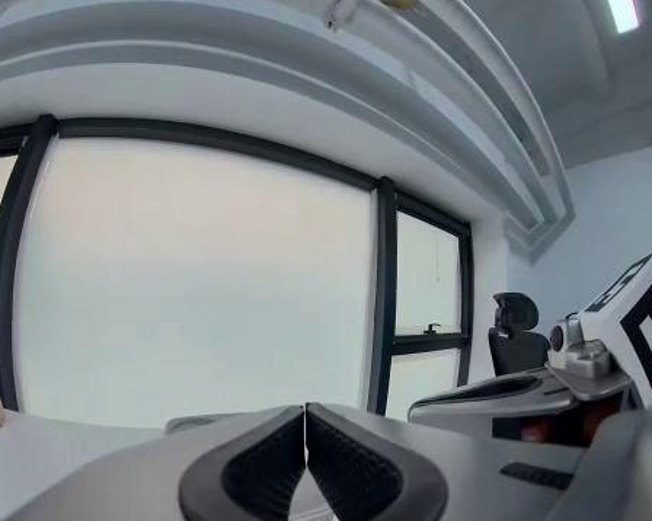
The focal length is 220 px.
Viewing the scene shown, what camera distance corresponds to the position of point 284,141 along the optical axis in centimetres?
93.7

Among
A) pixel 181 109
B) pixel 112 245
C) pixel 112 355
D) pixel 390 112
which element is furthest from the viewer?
pixel 390 112

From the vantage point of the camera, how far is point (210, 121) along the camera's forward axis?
2.535 ft

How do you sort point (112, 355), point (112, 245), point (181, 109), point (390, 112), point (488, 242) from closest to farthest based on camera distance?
1. point (112, 355)
2. point (112, 245)
3. point (181, 109)
4. point (390, 112)
5. point (488, 242)

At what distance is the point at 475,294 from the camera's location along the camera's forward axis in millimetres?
1470

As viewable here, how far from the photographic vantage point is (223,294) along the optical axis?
771 mm

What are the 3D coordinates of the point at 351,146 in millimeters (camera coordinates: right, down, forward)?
(117, -510, 955)

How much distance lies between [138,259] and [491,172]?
2.00m

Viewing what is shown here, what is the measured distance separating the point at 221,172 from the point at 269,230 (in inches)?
12.74

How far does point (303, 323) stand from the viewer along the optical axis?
0.91m

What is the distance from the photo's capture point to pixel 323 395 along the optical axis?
2.937 ft

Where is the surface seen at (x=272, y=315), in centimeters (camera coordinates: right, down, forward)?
(-21.5, 21.9, 85.1)

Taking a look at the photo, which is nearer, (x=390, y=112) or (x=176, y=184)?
(x=176, y=184)

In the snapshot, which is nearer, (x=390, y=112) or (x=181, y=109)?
(x=181, y=109)

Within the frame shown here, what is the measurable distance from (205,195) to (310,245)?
48.9 cm

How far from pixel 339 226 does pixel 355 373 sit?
73.8cm

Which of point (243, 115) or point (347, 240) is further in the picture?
point (347, 240)

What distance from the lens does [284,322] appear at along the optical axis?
2.855 ft

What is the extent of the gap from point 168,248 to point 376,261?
94.0cm

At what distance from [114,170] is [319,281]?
0.99 m

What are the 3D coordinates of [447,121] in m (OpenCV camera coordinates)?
(0.623, -0.726, 1.009)

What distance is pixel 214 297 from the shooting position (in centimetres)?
75.2

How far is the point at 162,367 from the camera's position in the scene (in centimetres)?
60.3
